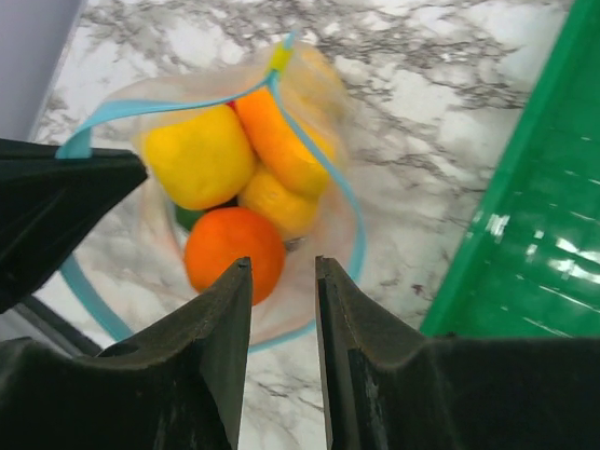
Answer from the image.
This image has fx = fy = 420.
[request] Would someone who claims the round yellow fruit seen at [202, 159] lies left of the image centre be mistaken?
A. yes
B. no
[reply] B. no
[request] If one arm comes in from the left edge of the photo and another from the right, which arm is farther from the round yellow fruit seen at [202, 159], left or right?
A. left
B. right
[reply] B. right
